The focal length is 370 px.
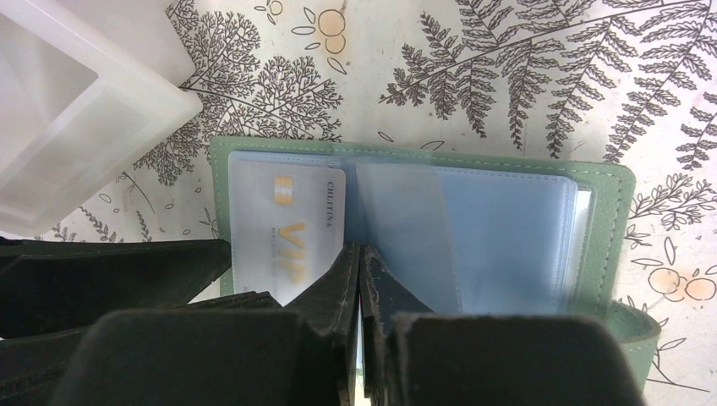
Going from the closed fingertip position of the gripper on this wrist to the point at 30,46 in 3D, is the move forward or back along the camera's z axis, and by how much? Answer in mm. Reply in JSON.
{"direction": "forward", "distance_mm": 36}

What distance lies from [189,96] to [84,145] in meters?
0.047

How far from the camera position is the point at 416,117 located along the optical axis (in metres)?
0.137

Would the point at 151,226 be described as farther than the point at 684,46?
Yes

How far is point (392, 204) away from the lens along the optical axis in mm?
141

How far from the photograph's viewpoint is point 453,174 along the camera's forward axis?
0.133 meters

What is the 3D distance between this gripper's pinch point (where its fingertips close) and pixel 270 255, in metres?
0.040

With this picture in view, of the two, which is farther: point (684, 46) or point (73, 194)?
point (73, 194)

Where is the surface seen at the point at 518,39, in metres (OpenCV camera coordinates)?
(0.052, -0.056, 0.121)

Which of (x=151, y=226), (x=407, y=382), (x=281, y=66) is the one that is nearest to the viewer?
(x=407, y=382)

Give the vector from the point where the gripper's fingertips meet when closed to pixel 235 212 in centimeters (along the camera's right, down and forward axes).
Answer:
(-5.4, -1.6, 1.0)

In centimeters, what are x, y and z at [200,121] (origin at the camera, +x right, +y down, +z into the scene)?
(-7.3, -3.9, 16.6)

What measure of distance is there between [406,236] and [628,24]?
9.9 cm

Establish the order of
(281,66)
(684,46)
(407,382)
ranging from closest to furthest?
(407,382), (684,46), (281,66)

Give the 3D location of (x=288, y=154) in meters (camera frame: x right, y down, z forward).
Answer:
(-0.030, -0.022, 0.149)

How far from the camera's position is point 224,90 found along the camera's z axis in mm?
158

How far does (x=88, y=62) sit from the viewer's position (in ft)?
0.361

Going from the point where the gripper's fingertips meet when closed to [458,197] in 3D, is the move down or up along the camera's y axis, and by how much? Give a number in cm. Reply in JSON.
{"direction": "up", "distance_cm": 2.2}

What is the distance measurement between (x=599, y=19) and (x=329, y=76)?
9.3 centimetres

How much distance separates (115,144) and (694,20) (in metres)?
0.197

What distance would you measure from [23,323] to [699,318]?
0.237 metres

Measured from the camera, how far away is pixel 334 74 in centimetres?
14.2

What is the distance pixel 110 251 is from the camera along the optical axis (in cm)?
14.0

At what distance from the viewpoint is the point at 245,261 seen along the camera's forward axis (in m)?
0.163

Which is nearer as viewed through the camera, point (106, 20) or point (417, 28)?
point (417, 28)

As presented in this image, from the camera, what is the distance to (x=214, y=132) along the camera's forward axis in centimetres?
16.5

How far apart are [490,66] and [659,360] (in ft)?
0.396
